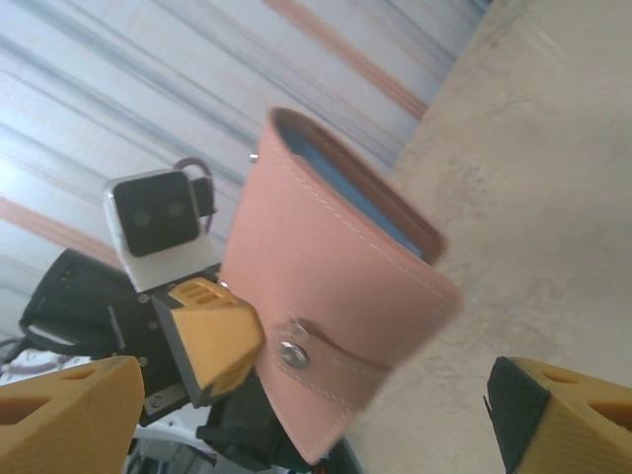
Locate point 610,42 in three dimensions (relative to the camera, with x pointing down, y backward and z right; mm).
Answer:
(-199, -402, 309)

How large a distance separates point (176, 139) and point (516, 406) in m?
0.67

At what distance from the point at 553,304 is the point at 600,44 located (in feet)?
0.98

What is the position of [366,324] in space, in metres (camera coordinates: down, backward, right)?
(0.024, -0.106, 0.014)

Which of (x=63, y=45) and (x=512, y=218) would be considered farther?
(x=63, y=45)

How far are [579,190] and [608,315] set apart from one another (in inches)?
4.92

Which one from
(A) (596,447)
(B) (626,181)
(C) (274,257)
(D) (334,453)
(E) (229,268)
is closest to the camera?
(A) (596,447)

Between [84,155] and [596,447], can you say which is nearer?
[596,447]

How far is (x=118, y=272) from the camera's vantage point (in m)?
0.27

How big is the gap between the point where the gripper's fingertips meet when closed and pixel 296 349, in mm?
27

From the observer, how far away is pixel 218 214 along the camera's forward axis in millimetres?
701

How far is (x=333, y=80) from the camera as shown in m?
0.70

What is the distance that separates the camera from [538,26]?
20.68 inches

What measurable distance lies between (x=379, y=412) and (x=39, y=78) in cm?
67.7

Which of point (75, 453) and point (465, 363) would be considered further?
point (465, 363)

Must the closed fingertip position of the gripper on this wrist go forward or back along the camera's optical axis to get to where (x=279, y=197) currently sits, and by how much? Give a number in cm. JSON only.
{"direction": "forward", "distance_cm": 2.1}

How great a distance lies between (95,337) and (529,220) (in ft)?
1.28

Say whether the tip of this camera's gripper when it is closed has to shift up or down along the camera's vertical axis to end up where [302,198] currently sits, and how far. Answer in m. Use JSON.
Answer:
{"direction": "up", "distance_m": 0.044}

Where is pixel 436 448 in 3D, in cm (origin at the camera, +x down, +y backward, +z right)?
(19.2, -34.7, 11.1)

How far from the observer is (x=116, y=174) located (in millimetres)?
646

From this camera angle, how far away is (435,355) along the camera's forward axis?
401 mm

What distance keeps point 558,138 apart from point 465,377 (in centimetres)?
26.1

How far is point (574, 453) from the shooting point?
0.07 meters

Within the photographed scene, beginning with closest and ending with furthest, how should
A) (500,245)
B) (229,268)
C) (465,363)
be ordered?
(229,268), (465,363), (500,245)

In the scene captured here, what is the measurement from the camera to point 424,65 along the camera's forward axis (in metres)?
0.73

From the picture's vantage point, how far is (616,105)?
359mm

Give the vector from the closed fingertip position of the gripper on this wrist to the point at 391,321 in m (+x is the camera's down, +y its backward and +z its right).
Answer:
(-0.011, -0.007, 0.019)
